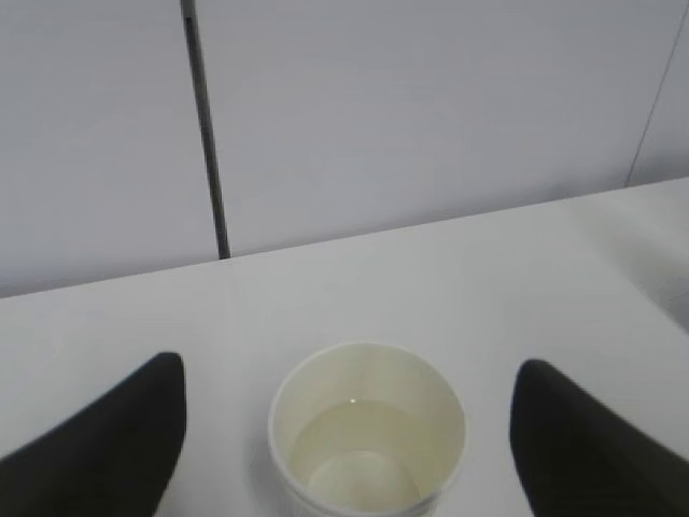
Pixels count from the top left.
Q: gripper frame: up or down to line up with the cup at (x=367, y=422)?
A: down
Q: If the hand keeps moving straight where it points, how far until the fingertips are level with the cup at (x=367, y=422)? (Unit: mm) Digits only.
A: 98
